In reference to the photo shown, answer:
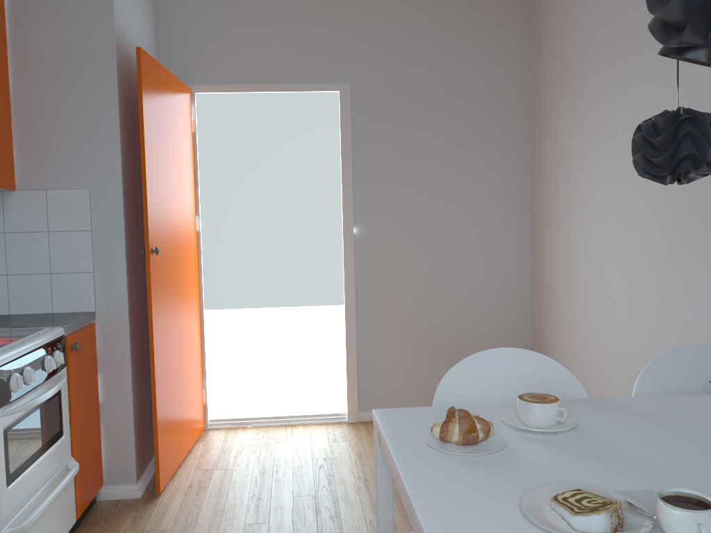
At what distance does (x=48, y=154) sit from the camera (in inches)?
107

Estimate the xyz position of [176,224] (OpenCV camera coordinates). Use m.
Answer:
(-0.83, -0.18, 3.19)

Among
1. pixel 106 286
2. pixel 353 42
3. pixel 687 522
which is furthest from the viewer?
pixel 353 42

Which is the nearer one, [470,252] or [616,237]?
[616,237]

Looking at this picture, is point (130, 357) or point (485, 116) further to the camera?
point (485, 116)

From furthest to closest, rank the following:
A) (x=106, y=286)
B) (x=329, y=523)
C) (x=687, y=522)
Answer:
(x=106, y=286) → (x=329, y=523) → (x=687, y=522)

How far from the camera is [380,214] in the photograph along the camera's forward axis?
375cm

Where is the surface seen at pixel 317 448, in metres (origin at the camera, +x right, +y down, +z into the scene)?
(-0.11, 1.03, 3.37)

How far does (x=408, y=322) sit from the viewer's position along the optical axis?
3.80 meters

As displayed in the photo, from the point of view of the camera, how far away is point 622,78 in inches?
108

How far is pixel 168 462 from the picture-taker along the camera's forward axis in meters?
2.95

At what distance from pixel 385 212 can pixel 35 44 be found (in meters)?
2.04

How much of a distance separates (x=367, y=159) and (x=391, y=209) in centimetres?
34

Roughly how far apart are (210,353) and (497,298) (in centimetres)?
812

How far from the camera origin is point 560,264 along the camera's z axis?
343cm

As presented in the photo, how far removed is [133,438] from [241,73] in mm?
2123

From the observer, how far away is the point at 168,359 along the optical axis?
3.00m

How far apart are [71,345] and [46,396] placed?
40cm

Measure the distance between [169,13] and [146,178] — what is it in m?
1.38

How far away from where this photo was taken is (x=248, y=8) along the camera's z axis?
3.62 meters

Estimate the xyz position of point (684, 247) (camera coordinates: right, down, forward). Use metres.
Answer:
(1.32, -0.05, 2.34)

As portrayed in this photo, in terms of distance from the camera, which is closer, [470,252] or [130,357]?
[130,357]

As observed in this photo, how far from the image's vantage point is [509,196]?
380cm
